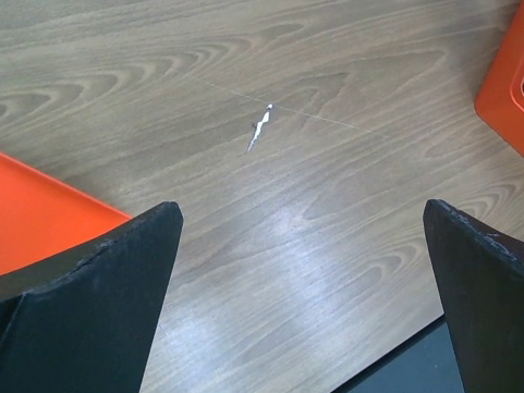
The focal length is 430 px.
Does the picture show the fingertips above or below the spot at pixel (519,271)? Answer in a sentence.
The fingertips appear above the spot at pixel (519,271) in the picture.
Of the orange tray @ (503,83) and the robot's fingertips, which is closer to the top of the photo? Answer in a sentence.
The orange tray @ (503,83) is closer to the top edge than the robot's fingertips.
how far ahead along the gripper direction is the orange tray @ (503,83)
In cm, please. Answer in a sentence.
The approach depth from the fingertips to the orange tray @ (503,83) is about 26.4 centimetres.
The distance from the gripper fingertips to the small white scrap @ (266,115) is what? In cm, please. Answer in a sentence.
The small white scrap @ (266,115) is located 23.0 centimetres from the end effector's fingertips.
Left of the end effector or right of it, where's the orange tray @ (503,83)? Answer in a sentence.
To bring the tool in line with the orange tray @ (503,83), nudge it right.
